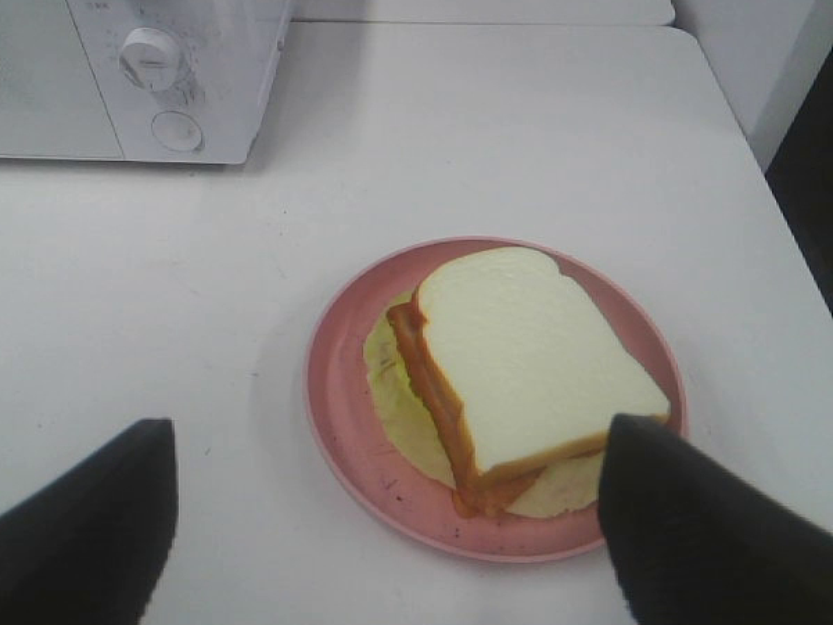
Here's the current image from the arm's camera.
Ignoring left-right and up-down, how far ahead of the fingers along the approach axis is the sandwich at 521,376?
21.6 centimetres

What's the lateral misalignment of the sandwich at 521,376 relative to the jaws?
7.3 centimetres right

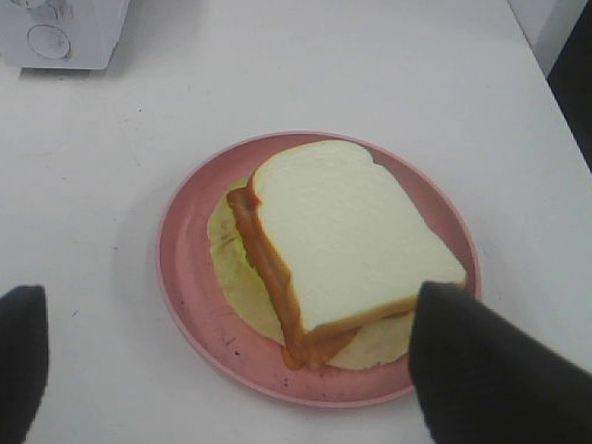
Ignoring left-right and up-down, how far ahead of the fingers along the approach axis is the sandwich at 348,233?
22.7 centimetres

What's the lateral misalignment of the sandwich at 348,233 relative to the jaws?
7.8 centimetres right

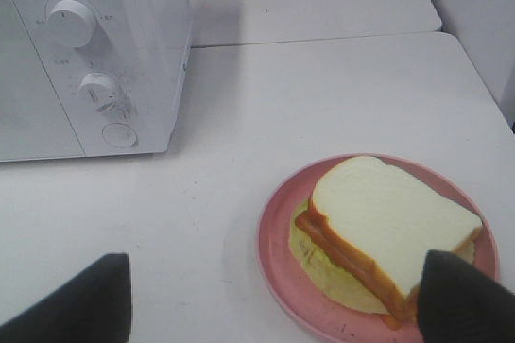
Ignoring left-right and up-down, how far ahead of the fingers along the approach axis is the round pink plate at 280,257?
27.3 centimetres

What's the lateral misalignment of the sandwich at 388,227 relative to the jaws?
10.2 centimetres right

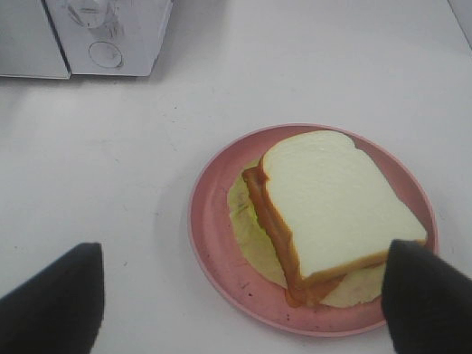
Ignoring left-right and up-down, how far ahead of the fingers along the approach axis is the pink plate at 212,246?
23.5 centimetres

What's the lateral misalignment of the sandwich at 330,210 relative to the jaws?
7.4 centimetres right

